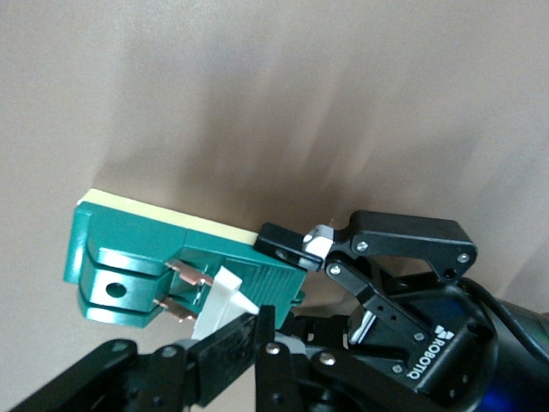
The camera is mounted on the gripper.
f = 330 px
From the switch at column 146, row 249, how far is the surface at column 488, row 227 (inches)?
8.2 inches
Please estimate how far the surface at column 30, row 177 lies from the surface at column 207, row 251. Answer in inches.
3.8 inches
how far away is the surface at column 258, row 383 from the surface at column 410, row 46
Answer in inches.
6.5 inches
